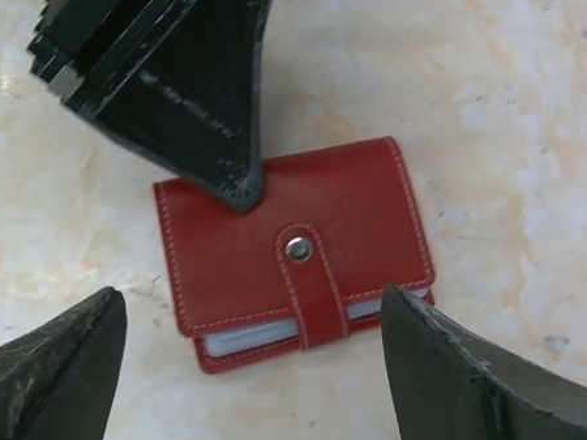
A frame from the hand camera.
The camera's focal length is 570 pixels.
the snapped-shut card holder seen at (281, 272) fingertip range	3 inches
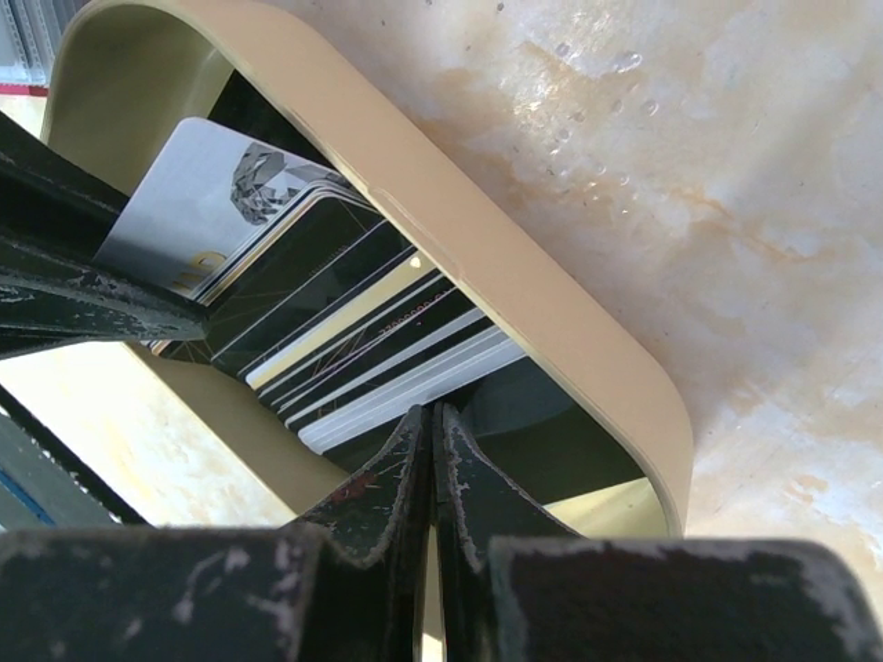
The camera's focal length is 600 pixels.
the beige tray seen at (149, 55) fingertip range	5 inches
